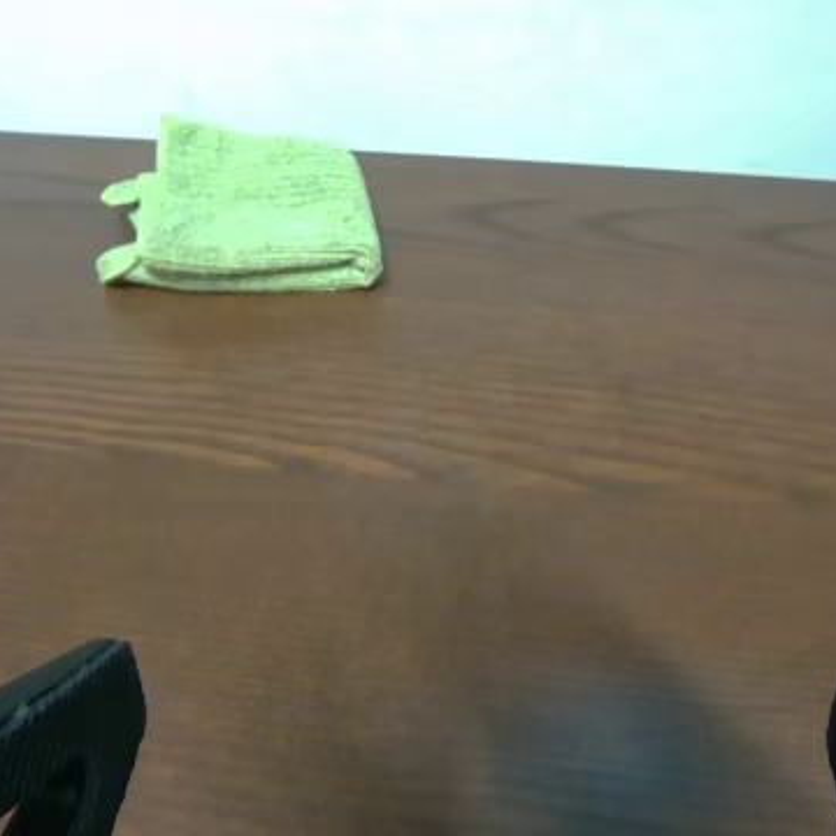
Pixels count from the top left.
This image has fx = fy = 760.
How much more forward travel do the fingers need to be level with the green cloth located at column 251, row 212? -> about 37 cm
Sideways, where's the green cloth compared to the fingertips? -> left by 13 cm
